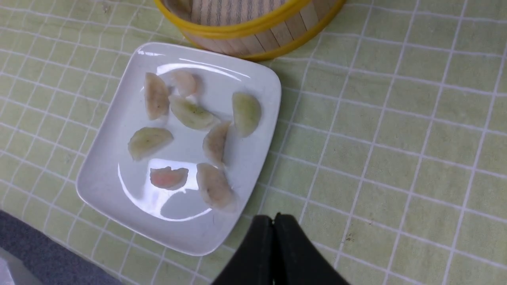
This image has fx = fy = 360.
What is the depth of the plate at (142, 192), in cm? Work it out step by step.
True size ≈ 24.4 cm
Edges: (142, 234), (222, 54)
Apparent size = √((222 - 142)² + (234 - 54)²) = 197 px
Depth = focal length × true size / apparent size = 360 × 24.4 / 197 = 44.6 cm
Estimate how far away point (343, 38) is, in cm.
42.5
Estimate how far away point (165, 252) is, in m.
0.434
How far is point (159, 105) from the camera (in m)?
0.470
